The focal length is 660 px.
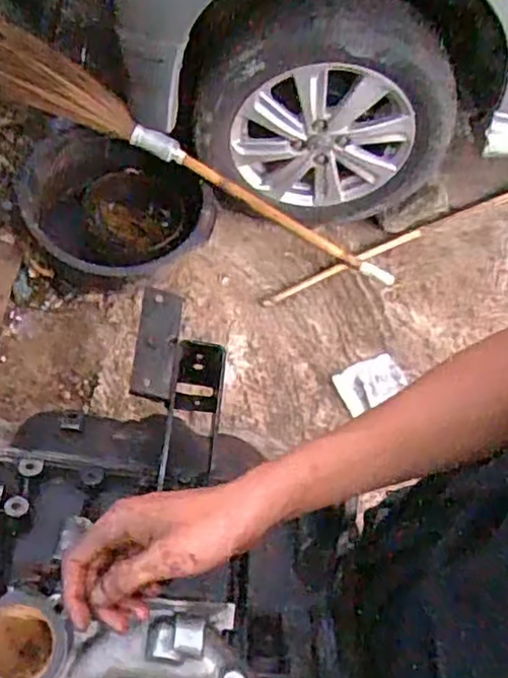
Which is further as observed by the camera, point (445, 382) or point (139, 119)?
point (139, 119)

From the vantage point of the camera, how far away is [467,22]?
4.392ft

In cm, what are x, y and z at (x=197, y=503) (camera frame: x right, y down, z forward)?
(-3.7, 10.5, 42.4)

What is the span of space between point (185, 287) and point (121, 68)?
0.511 m

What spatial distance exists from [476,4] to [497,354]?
1.102m

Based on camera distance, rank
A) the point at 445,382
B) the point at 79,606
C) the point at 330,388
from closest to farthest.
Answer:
the point at 79,606 → the point at 445,382 → the point at 330,388

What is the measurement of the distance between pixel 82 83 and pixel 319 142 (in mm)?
537

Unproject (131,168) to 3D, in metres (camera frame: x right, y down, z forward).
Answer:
(-0.291, -0.403, 1.544)

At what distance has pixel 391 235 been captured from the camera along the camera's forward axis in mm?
1719

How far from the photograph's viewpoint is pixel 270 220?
1.634 meters

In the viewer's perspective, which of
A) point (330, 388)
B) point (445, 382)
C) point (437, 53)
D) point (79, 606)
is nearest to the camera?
point (79, 606)

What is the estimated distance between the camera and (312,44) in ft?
4.128

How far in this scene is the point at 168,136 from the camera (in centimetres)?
144.7

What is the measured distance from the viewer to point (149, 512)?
0.421 m

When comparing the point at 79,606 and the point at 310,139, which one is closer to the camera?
the point at 79,606

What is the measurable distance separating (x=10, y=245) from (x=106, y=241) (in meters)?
0.232

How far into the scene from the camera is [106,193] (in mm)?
1545

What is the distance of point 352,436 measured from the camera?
1.468ft

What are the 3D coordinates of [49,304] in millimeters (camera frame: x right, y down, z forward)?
(-473, -79, 1488)

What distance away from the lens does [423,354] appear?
5.185 ft

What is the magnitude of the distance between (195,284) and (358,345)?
0.409 metres

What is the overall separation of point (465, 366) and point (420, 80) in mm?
1108

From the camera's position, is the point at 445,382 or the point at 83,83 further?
the point at 83,83
